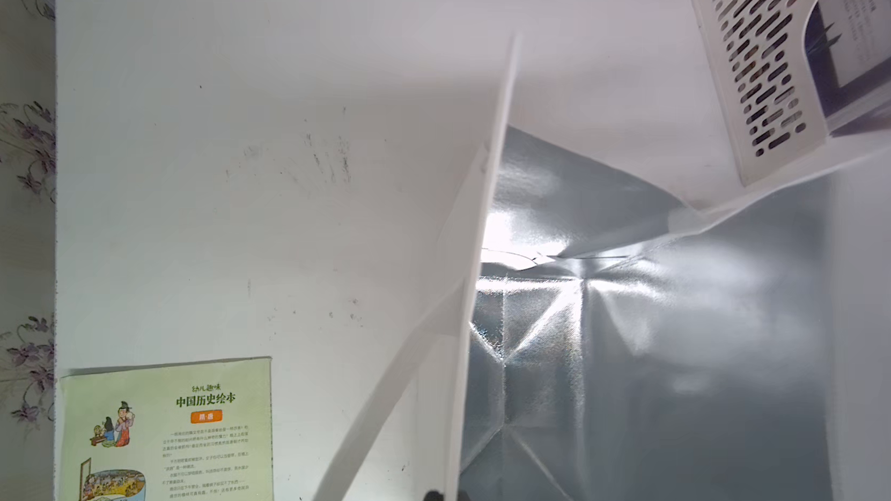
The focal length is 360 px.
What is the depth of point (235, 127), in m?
0.395
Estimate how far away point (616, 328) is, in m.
0.386
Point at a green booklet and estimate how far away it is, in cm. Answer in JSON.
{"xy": [165, 498], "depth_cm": 34.0}
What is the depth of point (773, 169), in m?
0.382
